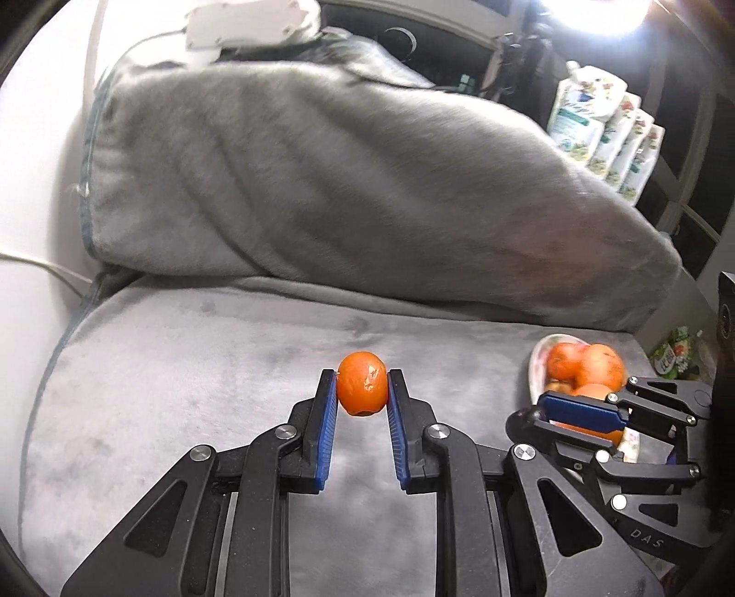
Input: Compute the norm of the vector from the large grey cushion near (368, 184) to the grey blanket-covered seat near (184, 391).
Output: 0.194 m.
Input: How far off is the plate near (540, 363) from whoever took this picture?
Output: 0.225 m.
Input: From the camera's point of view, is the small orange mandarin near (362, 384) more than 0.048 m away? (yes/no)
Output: Yes.
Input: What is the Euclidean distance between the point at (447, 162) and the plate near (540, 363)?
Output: 0.196 m.
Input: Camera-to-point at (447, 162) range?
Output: 0.172 m.
